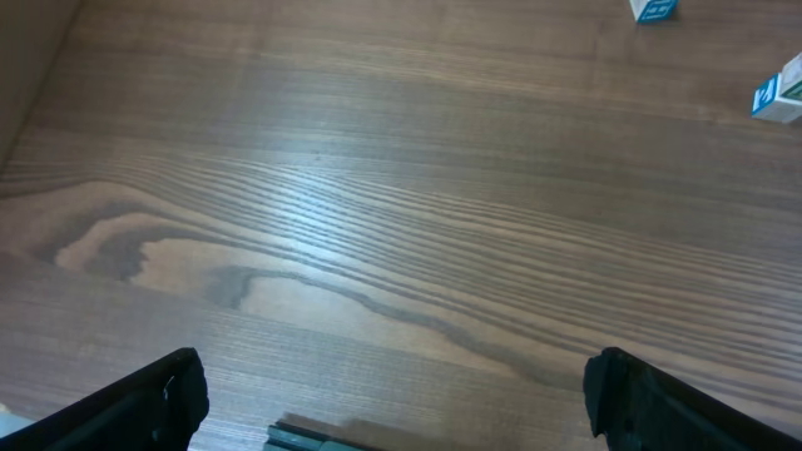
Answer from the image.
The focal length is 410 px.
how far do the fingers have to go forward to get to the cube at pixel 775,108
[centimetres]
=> 29.6
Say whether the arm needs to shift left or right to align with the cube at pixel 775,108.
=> right
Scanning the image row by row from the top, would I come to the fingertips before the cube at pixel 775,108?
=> no
